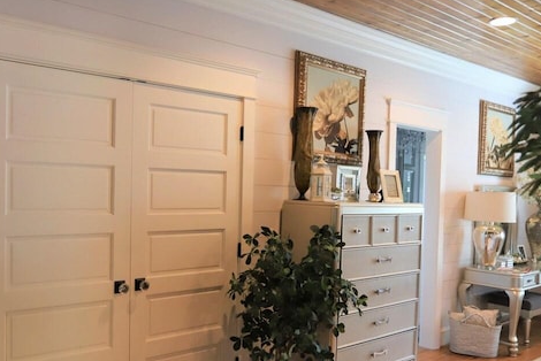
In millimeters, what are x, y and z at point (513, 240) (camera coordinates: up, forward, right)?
(-669, 5428, 2670)

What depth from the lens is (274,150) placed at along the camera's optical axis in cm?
328

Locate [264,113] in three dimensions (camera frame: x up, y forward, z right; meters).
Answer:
(0.44, 3.22, -0.04)

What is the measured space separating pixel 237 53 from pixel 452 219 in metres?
2.80

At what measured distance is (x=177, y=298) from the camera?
280 centimetres

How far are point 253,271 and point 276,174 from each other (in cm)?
77

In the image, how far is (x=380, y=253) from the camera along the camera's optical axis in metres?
3.21

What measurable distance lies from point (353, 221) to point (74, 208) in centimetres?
165

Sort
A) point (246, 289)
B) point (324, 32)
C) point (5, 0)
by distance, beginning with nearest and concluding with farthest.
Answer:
point (5, 0), point (246, 289), point (324, 32)

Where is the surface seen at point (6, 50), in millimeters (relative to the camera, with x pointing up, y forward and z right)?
(604, 2200, -1222)

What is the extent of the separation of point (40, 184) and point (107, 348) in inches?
37.3

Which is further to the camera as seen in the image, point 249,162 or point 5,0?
point 249,162

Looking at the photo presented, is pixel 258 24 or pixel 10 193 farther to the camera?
pixel 258 24

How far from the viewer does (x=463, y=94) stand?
15.7 ft

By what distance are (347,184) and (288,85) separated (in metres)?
0.84

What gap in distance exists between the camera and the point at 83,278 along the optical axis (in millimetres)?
2459

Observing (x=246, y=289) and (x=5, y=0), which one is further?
(x=246, y=289)

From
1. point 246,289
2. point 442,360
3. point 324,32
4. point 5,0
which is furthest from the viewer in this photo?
point 442,360

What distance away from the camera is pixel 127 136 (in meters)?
2.59

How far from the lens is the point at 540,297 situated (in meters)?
4.97

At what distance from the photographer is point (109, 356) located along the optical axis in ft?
8.29

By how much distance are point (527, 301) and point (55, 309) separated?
4.29m

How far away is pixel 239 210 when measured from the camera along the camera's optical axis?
10.1ft
